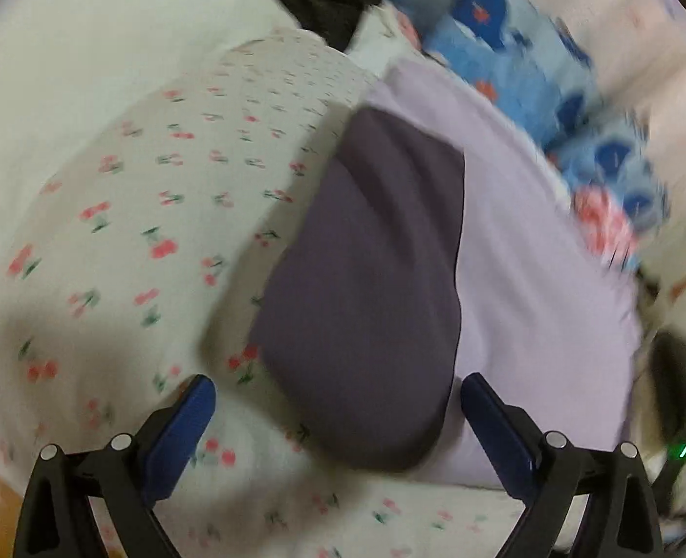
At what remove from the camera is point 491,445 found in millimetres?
82

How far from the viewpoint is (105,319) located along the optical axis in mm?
90

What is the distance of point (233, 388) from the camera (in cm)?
10.8

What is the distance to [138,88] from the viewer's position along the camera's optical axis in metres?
0.136

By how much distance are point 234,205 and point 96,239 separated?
0.255ft

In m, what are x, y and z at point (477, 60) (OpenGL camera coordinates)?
(0.450, 0.737, -0.737)

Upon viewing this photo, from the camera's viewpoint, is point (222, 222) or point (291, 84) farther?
point (291, 84)

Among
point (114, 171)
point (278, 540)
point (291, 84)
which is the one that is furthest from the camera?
point (291, 84)

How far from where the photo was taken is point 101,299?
9.2cm

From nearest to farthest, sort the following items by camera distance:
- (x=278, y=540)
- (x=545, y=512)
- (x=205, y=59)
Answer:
1. (x=545, y=512)
2. (x=278, y=540)
3. (x=205, y=59)

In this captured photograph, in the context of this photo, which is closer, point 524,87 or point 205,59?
point 205,59

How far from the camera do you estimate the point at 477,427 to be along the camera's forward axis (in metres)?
0.096

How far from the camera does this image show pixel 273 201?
0.175m

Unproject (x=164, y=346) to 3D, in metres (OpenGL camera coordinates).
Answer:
(-0.069, -0.026, -0.100)

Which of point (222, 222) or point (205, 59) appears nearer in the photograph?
point (222, 222)

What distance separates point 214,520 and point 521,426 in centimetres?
11.2

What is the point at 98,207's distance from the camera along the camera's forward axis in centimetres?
10.5

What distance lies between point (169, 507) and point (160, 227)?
0.120m

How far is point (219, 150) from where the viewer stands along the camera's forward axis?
0.556ft

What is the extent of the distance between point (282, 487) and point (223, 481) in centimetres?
2.5

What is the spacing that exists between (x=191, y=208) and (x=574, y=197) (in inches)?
43.64

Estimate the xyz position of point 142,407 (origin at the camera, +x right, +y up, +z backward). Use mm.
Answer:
(-72, -45, -84)

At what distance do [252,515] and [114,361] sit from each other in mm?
79
